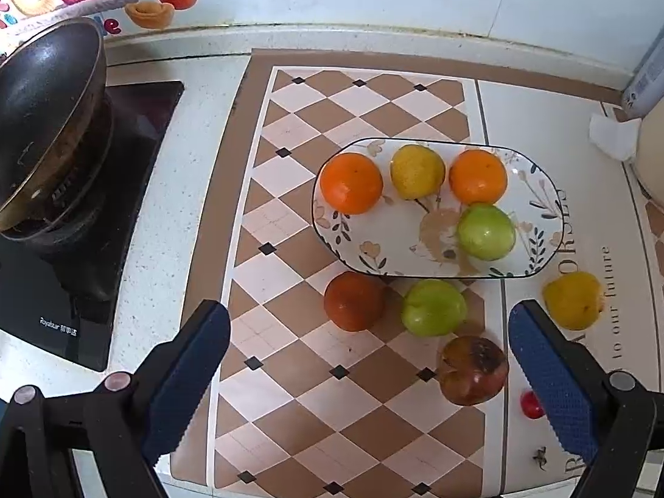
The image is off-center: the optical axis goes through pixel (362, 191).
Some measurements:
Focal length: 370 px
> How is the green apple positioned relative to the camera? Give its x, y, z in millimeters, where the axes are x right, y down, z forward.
113, 33, 342
